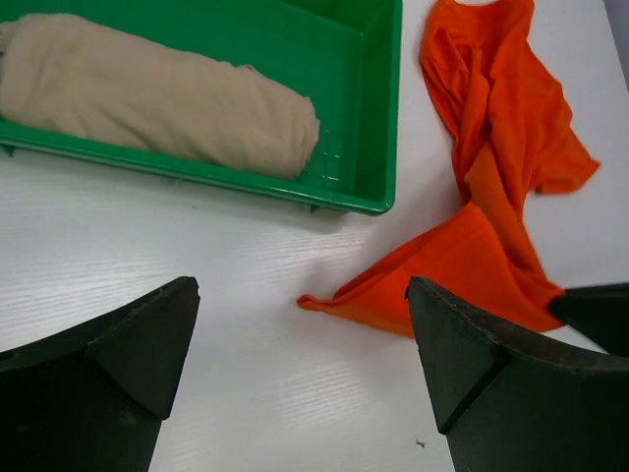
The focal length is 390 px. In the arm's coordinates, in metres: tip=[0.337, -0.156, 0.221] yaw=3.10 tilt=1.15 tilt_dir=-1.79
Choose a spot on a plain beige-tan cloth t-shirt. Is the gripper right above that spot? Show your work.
Plain beige-tan cloth t-shirt: at (158, 103)
Going straight down, the gripper lands at: (226, 310)
Error right in the picture ~ -0.067 m
Error up in the picture ~ 0.149 m
Picture right, in the arm's axes = (cos(yaw), sin(yaw)) = (cos(3.10), sin(3.10)) = (-0.999, 0.042)
Picture up, in the arm's axes = (-sin(yaw), cos(yaw)) = (-0.042, -0.999)
Move = error right * picture right + error up * picture up = -0.067 * (-0.999, 0.042) + 0.149 * (-0.042, -0.999) = (0.061, -0.152) m
Goal = tip + move = (0.337, -0.156) + (0.061, -0.152) = (0.398, -0.308) m
Distance to move = sqrt(0.061**2 + (-0.152)**2) = 0.164 m
Lined up (within 0.02 m)? 0.164 >= 0.02, so no
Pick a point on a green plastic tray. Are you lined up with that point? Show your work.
Green plastic tray: at (354, 59)
Going straight down, the gripper lands at: (226, 310)
Error right in the picture ~ 0.127 m
Error up in the picture ~ 0.280 m
Picture right, in the arm's axes = (cos(yaw), sin(yaw)) = (cos(3.10), sin(3.10)) = (-0.999, 0.042)
Picture up, in the arm's axes = (-sin(yaw), cos(yaw)) = (-0.042, -0.999)
Move = error right * picture right + error up * picture up = 0.127 * (-0.999, 0.042) + 0.280 * (-0.042, -0.999) = (-0.139, -0.274) m
Goal = tip + move = (0.337, -0.156) + (-0.139, -0.274) = (0.198, -0.430) m
Distance to move = sqrt((-0.139)**2 + (-0.274)**2) = 0.307 m
Lined up (within 0.02 m)? 0.307 >= 0.02, so no
